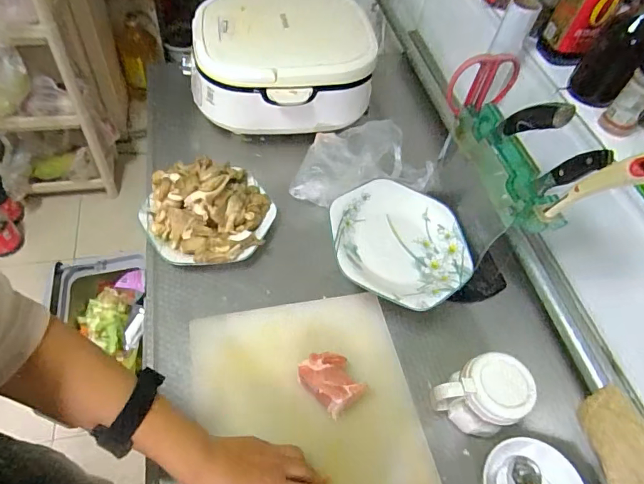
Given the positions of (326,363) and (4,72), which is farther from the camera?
(4,72)

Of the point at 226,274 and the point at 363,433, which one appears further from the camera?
the point at 226,274

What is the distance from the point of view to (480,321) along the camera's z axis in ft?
2.235

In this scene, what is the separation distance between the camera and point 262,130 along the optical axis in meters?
0.793

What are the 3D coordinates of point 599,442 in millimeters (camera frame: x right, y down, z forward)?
(296, 214, 497)

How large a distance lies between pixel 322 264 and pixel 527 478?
371 mm

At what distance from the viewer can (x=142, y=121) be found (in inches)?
71.93

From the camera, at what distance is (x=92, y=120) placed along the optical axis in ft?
4.703

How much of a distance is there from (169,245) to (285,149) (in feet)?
1.067

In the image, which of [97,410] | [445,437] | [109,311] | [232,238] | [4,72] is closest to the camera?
[97,410]

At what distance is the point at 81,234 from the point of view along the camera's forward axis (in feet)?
6.938

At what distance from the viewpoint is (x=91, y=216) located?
6.860ft

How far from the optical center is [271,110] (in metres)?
0.757

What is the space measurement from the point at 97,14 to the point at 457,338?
1693mm

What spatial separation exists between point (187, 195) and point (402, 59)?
2.050ft

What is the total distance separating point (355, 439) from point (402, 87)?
827mm

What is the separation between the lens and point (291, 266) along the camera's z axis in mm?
692

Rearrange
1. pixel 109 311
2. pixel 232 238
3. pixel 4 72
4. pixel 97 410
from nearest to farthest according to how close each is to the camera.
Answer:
pixel 97 410
pixel 232 238
pixel 109 311
pixel 4 72

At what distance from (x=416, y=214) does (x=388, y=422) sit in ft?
0.973

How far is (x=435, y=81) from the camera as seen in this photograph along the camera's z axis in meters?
0.869

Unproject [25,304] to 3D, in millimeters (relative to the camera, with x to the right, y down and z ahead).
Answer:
(-231, 49, 336)

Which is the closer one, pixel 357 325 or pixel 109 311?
pixel 357 325

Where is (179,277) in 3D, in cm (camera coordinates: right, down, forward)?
(-21.6, 5.3, 66.6)
